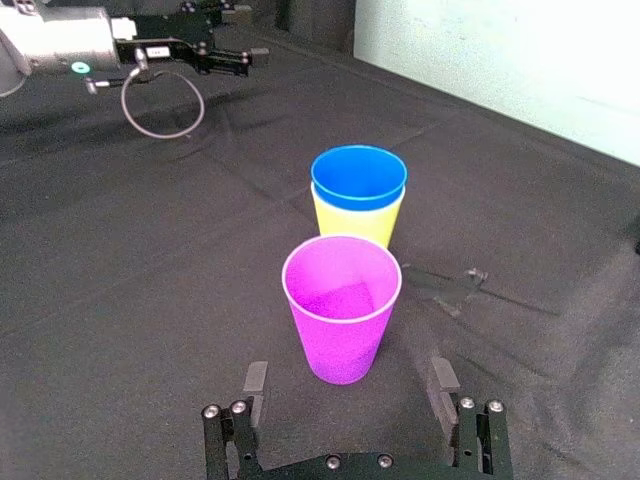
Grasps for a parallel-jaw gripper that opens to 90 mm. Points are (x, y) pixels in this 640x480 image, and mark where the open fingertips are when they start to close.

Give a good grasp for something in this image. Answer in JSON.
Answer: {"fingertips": [[268, 303], [413, 309]]}

